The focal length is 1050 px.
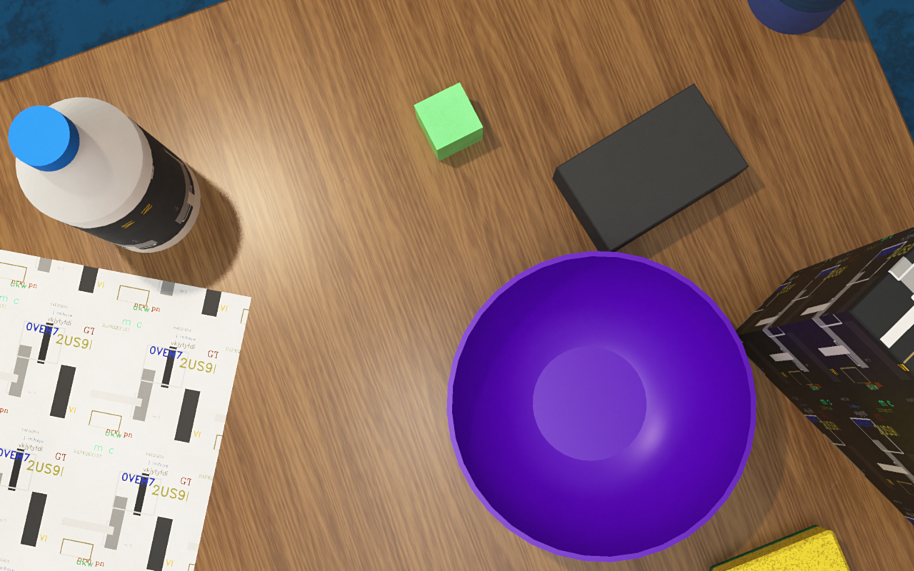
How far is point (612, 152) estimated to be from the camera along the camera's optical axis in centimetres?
64.2

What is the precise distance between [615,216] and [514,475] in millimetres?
169

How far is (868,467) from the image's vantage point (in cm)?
63.0

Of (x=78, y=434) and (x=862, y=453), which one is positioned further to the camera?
(x=78, y=434)

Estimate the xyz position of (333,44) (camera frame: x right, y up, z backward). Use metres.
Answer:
(-0.081, 0.158, -0.688)

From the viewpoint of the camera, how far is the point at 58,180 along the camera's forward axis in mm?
531

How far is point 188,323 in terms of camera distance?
671 mm

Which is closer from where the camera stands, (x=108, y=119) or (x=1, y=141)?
(x=108, y=119)

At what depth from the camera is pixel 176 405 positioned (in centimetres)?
66.5

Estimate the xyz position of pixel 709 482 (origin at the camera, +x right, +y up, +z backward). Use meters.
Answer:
(0.147, -0.115, -0.613)

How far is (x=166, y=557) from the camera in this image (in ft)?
2.152

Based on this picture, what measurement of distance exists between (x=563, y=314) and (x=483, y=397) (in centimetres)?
7.3

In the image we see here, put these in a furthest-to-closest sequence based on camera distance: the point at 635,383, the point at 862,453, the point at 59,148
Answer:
1. the point at 635,383
2. the point at 862,453
3. the point at 59,148

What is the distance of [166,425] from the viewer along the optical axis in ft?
2.179

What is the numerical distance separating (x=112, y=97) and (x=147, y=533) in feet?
0.925

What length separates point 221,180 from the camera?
680 mm

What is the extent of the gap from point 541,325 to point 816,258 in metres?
0.182

